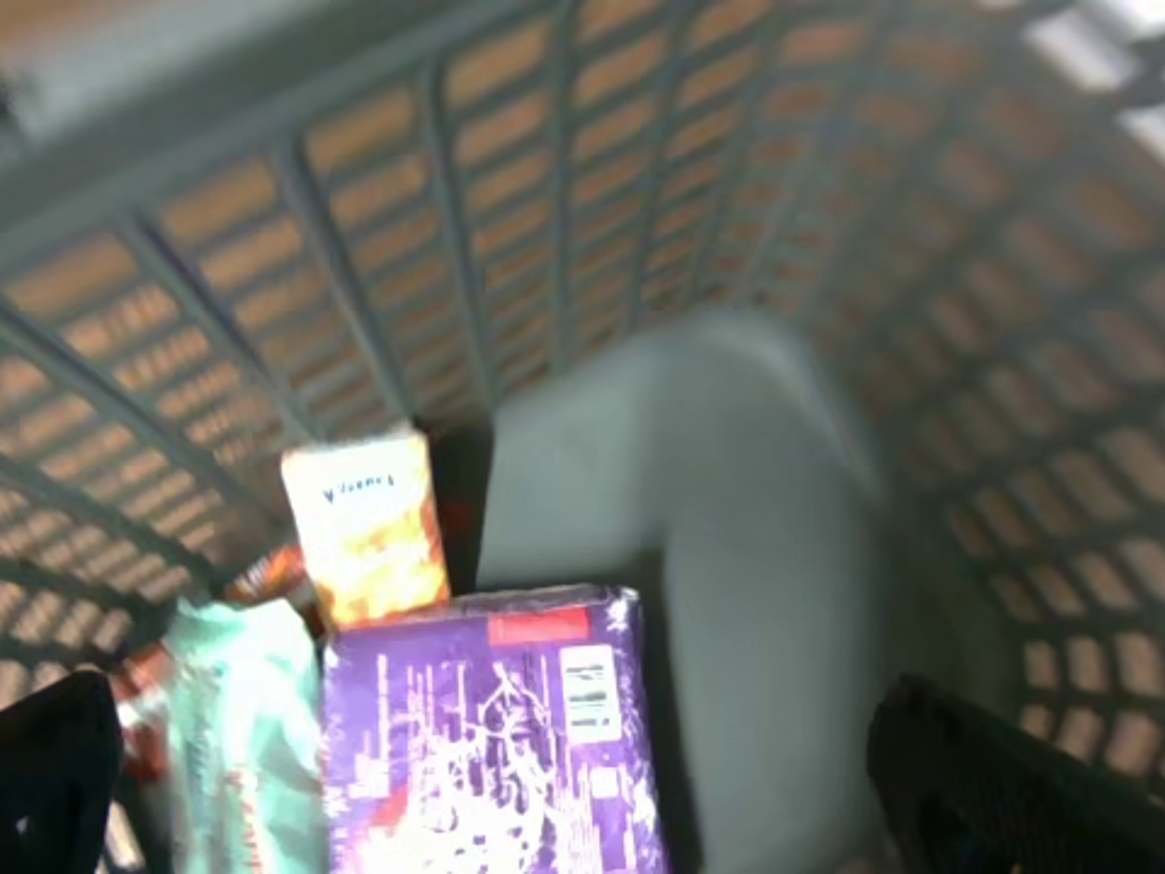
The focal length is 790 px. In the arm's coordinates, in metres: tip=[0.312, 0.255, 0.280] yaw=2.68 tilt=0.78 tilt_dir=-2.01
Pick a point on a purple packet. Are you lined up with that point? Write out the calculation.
Purple packet: at (484, 727)
Where the gripper would land if lowered straight down: (496, 705)
Error right in the picture ≈ -0.004 m
Error up in the picture ≈ -0.007 m
Picture right, in the arm's axes = (cos(yaw), sin(yaw)) = (cos(2.68), sin(2.68)) = (-0.895, 0.445)
Picture up, in the arm's axes = (-sin(yaw), cos(yaw)) = (-0.445, -0.895)
Move = error right × picture right + error up × picture up = -0.004 × (-0.895, 0.445) + (-0.007) × (-0.445, -0.895) = (0.007, 0.004) m
New position = tip + move = (0.312, 0.255) + (0.007, 0.004) = (0.319, 0.259) m
Length of the move = √(0.007² + 0.004²) = 0.008 m
Lined up (within 0.02 m)? 0.008 < 0.02, so yes
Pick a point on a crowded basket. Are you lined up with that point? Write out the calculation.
Crowded basket: at (435, 268)
Where the gripper would land if lowered straight down: (496, 705)
Error right in the picture ≈ -0.020 m
Error up in the picture ≈ 0.128 m
Picture right, in the arm's axes = (cos(yaw), sin(yaw)) = (cos(2.68), sin(2.68)) = (-0.895, 0.445)
Picture up, in the arm's axes = (-sin(yaw), cos(yaw)) = (-0.445, -0.895)
Move = error right × picture right + error up × picture up = -0.020 × (-0.895, 0.445) + 0.128 × (-0.445, -0.895) = (-0.039, -0.123) m
New position = tip + move = (0.312, 0.255) + (-0.039, -0.123) = (0.273, 0.132) m
Length of the move = √((-0.039)² + (-0.123)²) = 0.129 m
Lined up (within 0.02 m)? 0.129 ≥ 0.02, so no
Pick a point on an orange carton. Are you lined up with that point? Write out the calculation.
Orange carton: at (370, 525)
Where the gripper would land if lowered straight down: (496, 705)
Error right in the picture ≈ -0.052 m
Error up in the picture ≈ 0.068 m
Picture right, in the arm's axes = (cos(yaw), sin(yaw)) = (cos(2.68), sin(2.68)) = (-0.895, 0.445)
Picture up, in the arm's axes = (-sin(yaw), cos(yaw)) = (-0.445, -0.895)
Move = error right × picture right + error up × picture up = -0.052 × (-0.895, 0.445) + 0.068 × (-0.445, -0.895) = (0.016, -0.084) m
New position = tip + move = (0.312, 0.255) + (0.016, -0.084) = (0.328, 0.171) m
Length of the move = √(0.016² + (-0.084)²) = 0.086 m
Lined up (within 0.02 m)? 0.086 ≥ 0.02, so no
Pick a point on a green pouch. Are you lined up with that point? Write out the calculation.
Green pouch: at (248, 727)
Where the gripper would land if lowered straight down: (496, 705)
Error right in the picture ≈ -0.094 m
Error up in the picture ≈ -0.009 m
Picture right, in the arm's axes = (cos(yaw), sin(yaw)) = (cos(2.68), sin(2.68)) = (-0.895, 0.445)
Picture up, in the arm's axes = (-sin(yaw), cos(yaw)) = (-0.445, -0.895)
Move = error right × picture right + error up × picture up = -0.094 × (-0.895, 0.445) + (-0.009) × (-0.445, -0.895) = (0.088, -0.034) m
New position = tip + move = (0.312, 0.255) + (0.088, -0.034) = (0.400, 0.221) m
Length of the move = √(0.088² + (-0.034)²) = 0.094 m
Lined up (within 0.02 m)? 0.094 ≥ 0.02, so no
